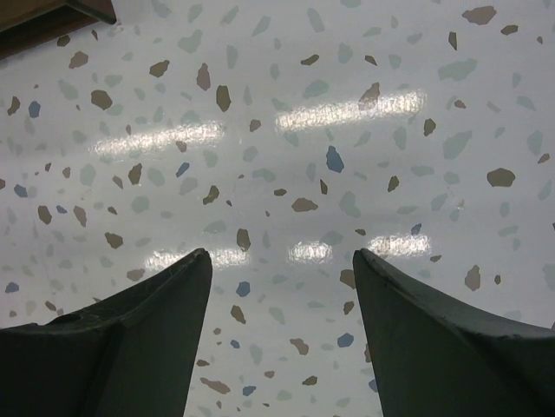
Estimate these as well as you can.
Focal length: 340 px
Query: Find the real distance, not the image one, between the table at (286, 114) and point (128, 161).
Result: My estimate is 15 cm.
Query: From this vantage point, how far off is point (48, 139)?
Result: The camera is 31 cm from point (48, 139).
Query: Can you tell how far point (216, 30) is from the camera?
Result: Somewhere near 27 cm.
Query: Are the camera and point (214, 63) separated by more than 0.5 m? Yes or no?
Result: no
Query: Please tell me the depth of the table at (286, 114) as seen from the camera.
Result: Approximately 27 cm.
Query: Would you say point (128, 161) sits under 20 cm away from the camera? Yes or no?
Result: no
